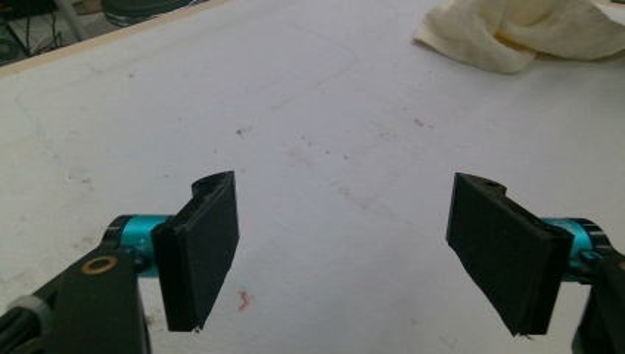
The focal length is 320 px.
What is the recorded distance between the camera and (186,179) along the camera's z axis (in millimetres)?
227

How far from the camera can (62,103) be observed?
0.293 meters

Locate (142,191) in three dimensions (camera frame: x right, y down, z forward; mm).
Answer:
(-118, 10, 220)

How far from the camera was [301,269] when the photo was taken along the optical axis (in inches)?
7.07

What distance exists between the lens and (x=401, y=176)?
0.225 meters

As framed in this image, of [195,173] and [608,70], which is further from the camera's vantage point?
[608,70]

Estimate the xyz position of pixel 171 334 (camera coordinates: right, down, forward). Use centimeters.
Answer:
(-7.0, 7.8, 15.8)

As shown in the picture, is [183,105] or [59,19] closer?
[183,105]

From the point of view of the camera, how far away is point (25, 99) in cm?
29.9

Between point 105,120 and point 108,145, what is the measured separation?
1.46 inches

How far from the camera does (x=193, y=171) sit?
0.232 metres

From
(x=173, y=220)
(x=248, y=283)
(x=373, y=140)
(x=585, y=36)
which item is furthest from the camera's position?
(x=585, y=36)

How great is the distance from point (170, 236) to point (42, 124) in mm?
293

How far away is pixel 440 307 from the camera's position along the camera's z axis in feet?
0.541

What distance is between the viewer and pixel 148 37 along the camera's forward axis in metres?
0.382

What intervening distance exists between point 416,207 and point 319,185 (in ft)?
0.216

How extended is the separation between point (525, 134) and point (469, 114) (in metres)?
0.045
